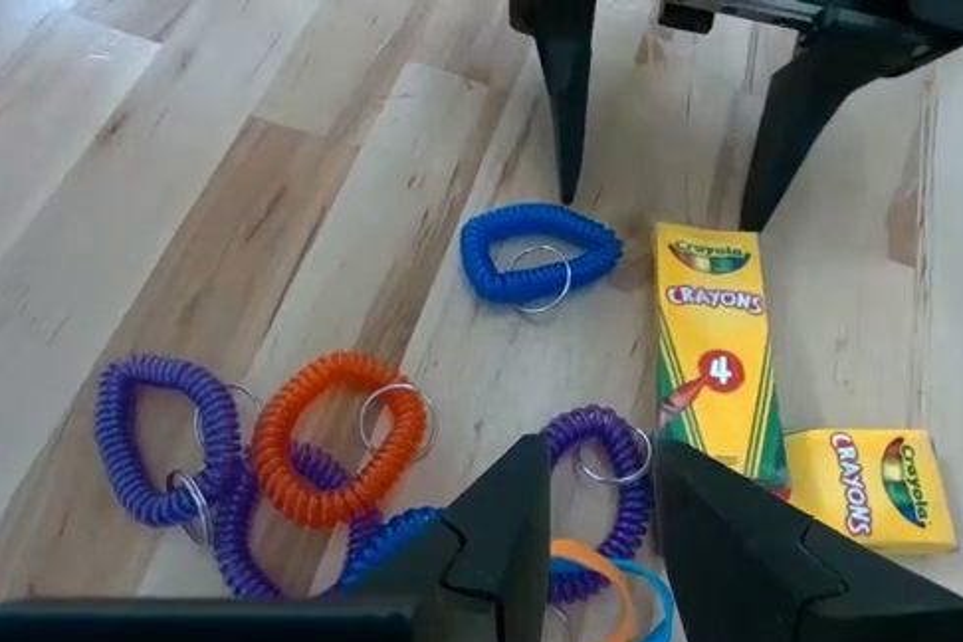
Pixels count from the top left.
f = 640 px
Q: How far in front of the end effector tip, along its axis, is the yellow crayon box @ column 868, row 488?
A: 0.082m from the fingertips.
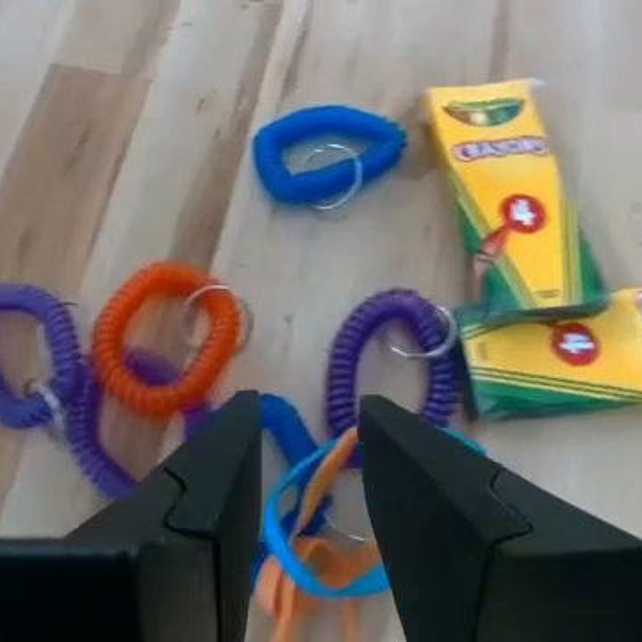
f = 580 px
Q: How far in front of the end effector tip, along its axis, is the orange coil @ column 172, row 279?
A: 0.096m from the fingertips.
